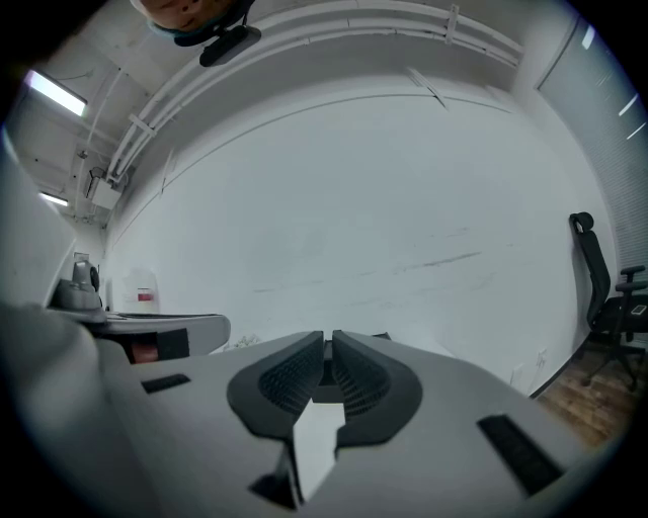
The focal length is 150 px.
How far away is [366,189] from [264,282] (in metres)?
0.571

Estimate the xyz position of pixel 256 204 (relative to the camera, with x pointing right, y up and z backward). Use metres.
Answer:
(-0.330, 0.256, -0.672)

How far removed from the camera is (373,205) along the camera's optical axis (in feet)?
1.886

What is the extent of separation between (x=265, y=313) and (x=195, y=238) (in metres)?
0.626

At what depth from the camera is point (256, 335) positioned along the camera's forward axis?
1.940 feet

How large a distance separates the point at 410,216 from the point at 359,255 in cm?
25.7

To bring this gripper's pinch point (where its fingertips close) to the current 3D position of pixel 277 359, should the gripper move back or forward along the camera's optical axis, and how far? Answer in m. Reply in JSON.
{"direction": "back", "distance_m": 0.041}

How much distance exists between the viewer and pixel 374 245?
1.824 feet

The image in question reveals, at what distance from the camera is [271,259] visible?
62.0cm

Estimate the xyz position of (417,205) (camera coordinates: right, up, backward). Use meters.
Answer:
(0.366, 0.211, -0.543)

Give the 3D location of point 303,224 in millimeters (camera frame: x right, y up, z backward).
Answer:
(-93, 141, -616)

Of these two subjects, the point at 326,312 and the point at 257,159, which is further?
the point at 257,159

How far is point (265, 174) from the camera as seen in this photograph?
68.9 cm

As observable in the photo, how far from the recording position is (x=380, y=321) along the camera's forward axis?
1.692 feet

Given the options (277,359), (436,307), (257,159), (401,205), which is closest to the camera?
(277,359)

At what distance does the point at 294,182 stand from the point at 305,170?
7.9 centimetres

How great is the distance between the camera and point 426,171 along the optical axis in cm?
55.2

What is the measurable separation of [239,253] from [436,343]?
90.9 centimetres

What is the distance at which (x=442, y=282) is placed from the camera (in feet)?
1.609

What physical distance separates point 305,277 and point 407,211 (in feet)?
1.567

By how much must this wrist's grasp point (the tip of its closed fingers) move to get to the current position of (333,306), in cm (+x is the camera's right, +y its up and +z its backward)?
(3.5, -12.4, -44.7)

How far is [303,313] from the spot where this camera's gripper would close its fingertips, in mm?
496

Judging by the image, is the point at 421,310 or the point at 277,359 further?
the point at 421,310

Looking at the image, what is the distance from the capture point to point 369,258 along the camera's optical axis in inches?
21.77

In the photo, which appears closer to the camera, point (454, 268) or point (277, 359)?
point (277, 359)

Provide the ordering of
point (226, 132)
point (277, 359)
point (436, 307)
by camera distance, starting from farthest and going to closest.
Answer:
point (226, 132) → point (436, 307) → point (277, 359)

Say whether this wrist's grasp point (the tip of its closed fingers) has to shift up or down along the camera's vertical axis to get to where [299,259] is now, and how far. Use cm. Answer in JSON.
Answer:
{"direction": "up", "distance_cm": 4.9}
